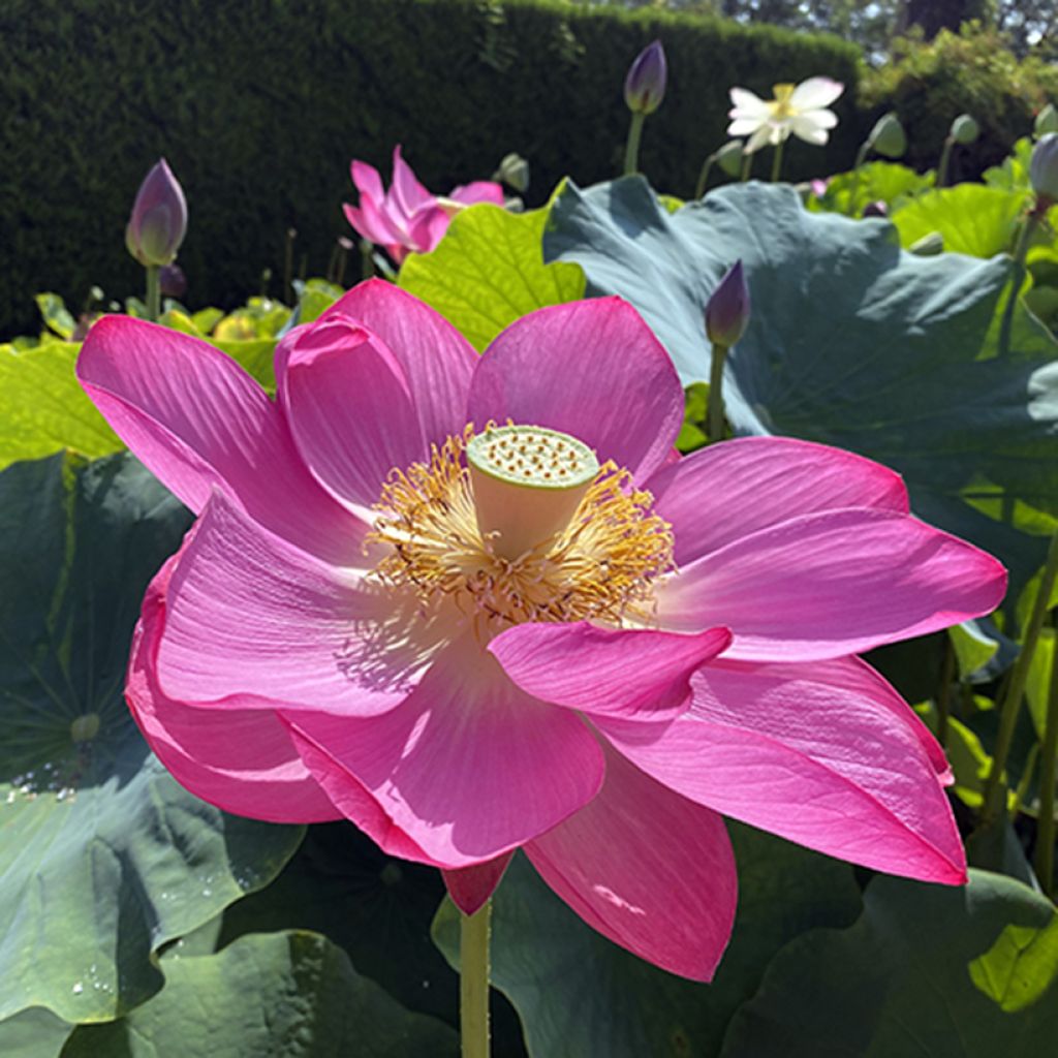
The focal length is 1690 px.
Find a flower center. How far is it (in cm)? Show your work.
Pixel: (523, 529)
Edge pixels: (377, 505), (671, 555)
Size in pixels = √((671 - 377)² + (555 - 505)²) = 298 px
Physical size ≈ 7.7 cm
Depth = focal length × physical size / size in pixels = 1690 × 7.7 / 298 = 43.7 cm
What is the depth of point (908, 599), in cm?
39.8
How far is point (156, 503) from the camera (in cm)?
47.9
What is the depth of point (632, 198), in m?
0.62
